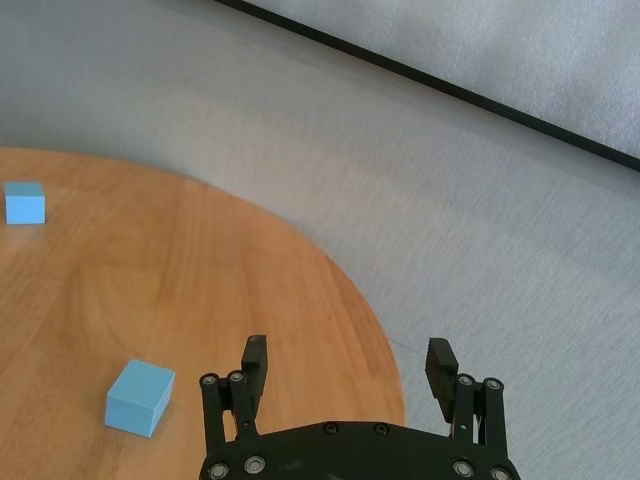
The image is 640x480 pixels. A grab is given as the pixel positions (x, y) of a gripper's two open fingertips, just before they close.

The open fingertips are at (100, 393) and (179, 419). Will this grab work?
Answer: Yes

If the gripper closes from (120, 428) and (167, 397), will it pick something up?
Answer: No

